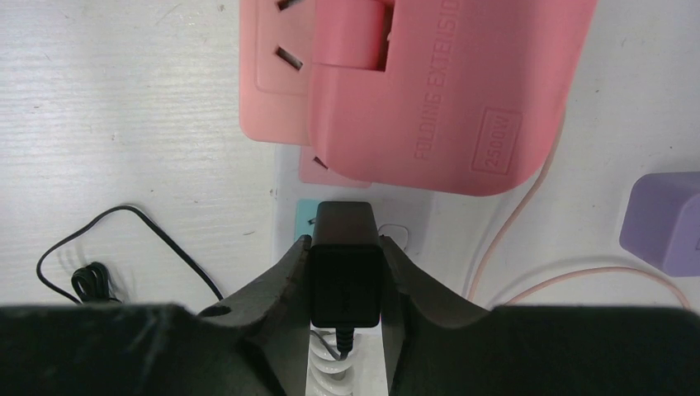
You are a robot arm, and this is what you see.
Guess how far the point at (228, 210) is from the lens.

approximately 0.200 m

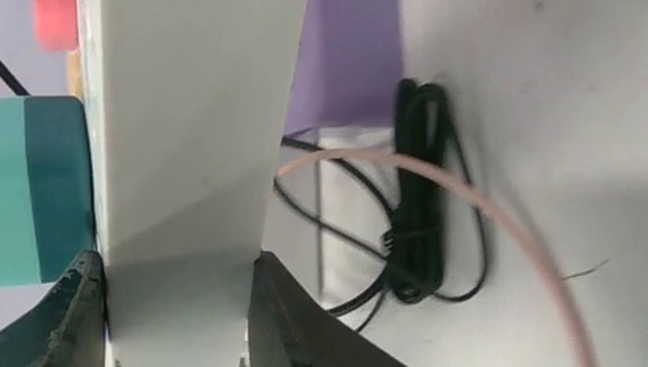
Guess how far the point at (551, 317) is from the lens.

approximately 0.174 m

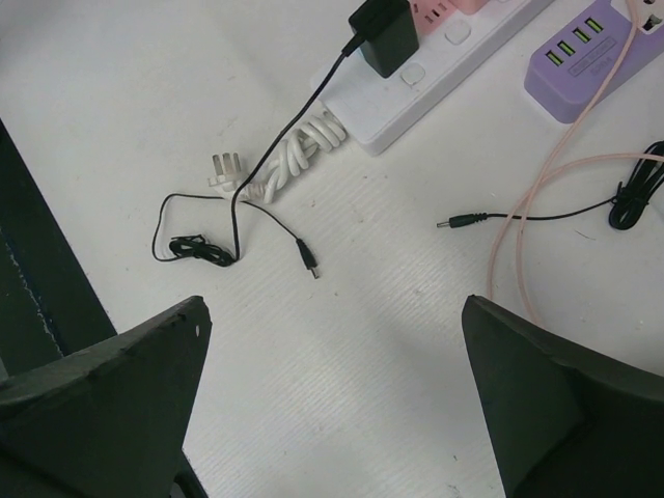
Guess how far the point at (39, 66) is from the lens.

approximately 0.490 m

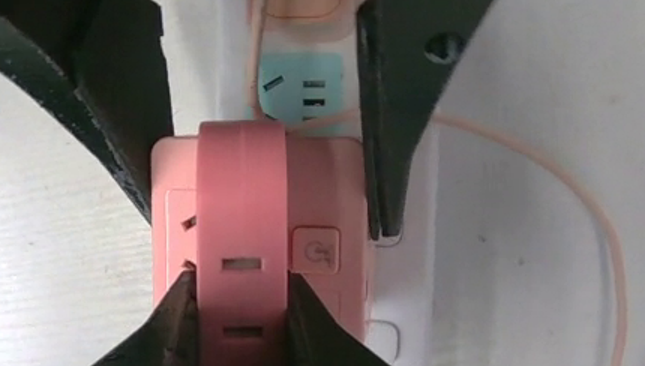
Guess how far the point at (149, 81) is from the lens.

approximately 0.178 m

